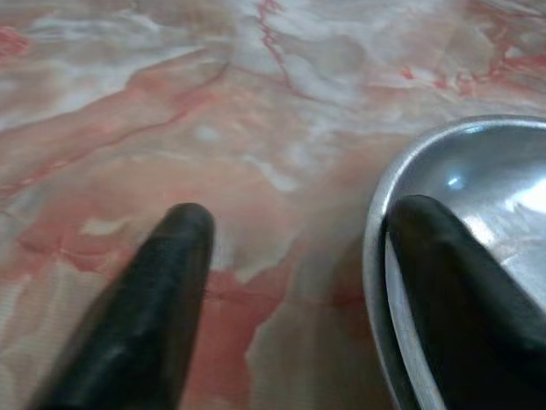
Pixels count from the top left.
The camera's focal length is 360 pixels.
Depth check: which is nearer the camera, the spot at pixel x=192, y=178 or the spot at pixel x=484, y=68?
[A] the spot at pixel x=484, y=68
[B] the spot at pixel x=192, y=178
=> [B]
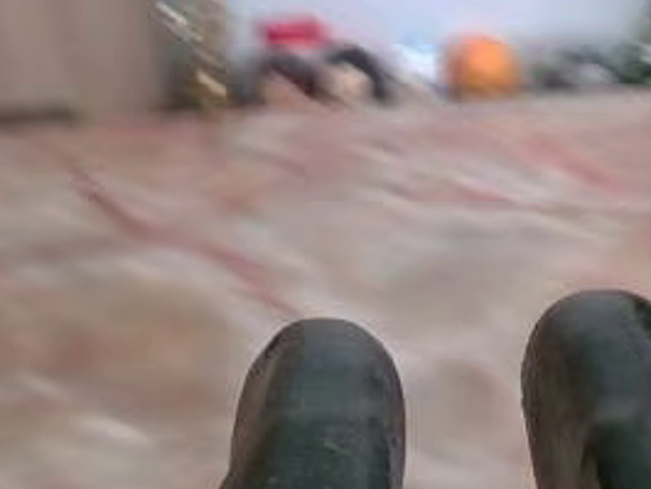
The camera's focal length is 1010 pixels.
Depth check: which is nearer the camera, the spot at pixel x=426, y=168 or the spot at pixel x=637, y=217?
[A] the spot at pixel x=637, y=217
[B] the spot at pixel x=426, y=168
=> [A]
